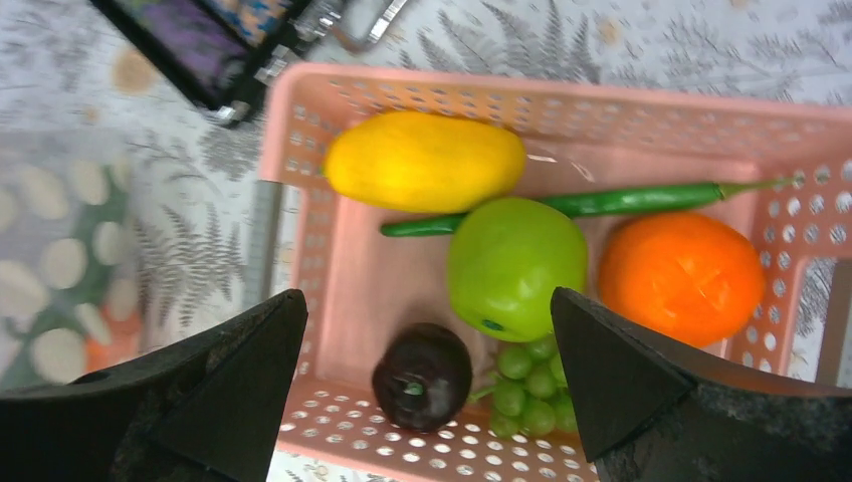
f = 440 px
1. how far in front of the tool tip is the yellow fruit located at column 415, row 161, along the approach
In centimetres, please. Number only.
11.1
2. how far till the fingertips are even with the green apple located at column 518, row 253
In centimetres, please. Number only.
5.9
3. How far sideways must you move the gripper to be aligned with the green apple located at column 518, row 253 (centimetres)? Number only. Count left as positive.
-4.6
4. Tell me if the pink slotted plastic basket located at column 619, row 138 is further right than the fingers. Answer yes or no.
Yes.
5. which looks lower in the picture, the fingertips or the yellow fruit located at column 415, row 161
The fingertips.
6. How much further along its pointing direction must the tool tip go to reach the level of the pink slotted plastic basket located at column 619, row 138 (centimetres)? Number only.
13.3
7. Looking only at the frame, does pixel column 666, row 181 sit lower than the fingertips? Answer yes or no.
No.
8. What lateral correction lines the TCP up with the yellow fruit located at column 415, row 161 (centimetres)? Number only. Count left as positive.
0.8
